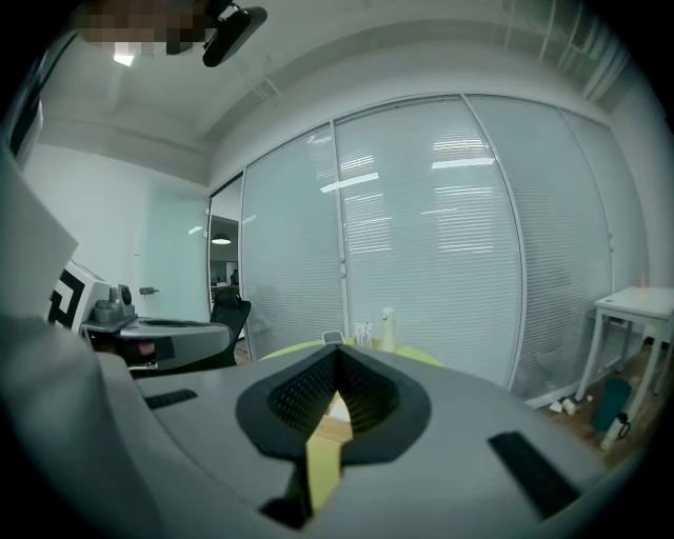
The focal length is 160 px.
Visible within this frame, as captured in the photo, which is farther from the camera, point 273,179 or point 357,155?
point 273,179

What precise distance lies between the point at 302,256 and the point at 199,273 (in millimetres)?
1611

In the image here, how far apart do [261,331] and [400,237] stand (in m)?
1.355

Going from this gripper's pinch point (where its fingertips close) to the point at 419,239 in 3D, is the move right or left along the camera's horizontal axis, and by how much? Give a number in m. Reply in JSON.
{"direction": "right", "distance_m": 0.468}

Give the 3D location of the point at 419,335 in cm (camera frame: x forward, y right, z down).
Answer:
(80.4, 46.9, 39.2)

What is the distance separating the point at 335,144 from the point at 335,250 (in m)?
0.844

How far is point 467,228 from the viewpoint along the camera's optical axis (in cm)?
71.7

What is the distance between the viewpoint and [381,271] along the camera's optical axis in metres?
0.905

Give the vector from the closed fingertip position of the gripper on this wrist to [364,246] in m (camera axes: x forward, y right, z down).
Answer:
(0.842, 0.173, -0.176)

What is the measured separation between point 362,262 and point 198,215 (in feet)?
7.283

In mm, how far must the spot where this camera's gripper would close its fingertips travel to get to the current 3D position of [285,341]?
1279

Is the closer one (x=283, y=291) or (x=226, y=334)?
(x=226, y=334)

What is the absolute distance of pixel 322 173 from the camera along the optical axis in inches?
42.96

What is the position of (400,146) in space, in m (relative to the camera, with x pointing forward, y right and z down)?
(0.865, 0.421, -0.803)

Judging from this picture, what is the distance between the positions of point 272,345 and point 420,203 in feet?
5.092

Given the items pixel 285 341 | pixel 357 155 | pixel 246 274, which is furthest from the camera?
pixel 246 274

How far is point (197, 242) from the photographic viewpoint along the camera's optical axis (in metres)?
1.640

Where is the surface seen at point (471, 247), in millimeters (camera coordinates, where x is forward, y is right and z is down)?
(707, 727, -104)

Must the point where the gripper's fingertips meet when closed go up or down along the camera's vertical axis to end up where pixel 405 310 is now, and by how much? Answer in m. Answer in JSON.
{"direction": "down", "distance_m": 0.193}

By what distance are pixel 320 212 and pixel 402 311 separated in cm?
84.5

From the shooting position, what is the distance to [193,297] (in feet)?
5.044

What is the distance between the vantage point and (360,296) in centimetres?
95.2

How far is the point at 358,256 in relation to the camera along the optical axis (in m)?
0.964

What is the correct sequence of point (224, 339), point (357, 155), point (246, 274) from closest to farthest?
1. point (224, 339)
2. point (357, 155)
3. point (246, 274)

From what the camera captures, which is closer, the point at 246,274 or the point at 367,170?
the point at 367,170

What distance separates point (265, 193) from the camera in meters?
1.317

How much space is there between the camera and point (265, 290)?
1.269 m
